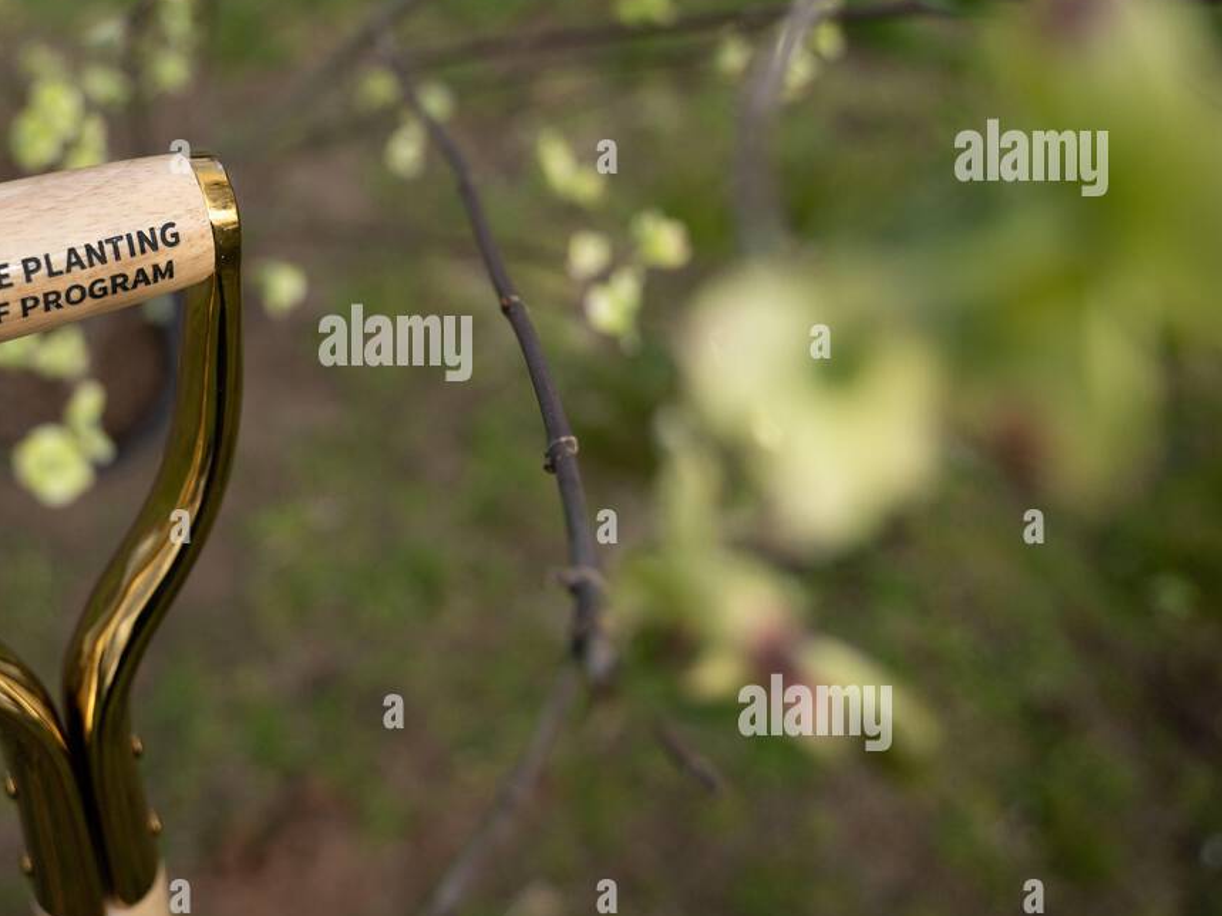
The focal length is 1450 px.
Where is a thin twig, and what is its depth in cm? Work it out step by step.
Location: (545, 401)
Opposite edges: (390, 47), (612, 669)
Apparent size = √((612 − 390)² + (669 − 47)²) = 660 px
Physical size ≈ 14.0 cm
Depth = focal length × physical size / apparent size = 1450 × 14.0 / 660 = 30.8 cm
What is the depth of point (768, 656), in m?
0.250
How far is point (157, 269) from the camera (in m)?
0.298
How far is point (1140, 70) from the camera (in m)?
0.152
